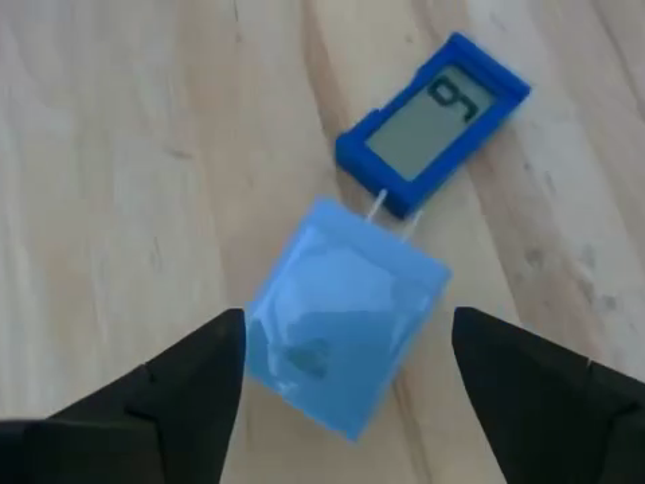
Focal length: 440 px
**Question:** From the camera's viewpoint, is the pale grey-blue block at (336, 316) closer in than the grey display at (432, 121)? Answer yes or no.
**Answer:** Yes

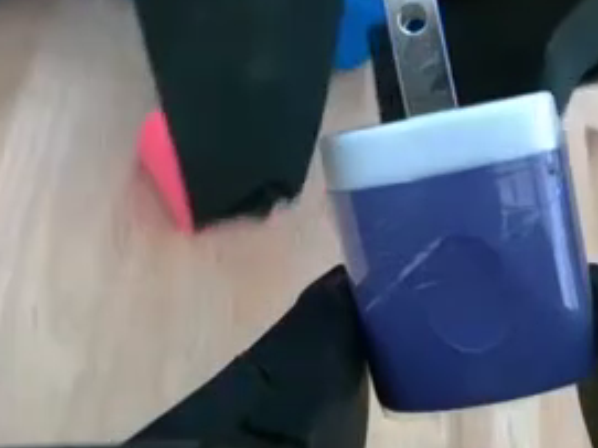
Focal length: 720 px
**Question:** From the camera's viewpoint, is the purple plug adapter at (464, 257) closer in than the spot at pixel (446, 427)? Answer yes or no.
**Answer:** Yes

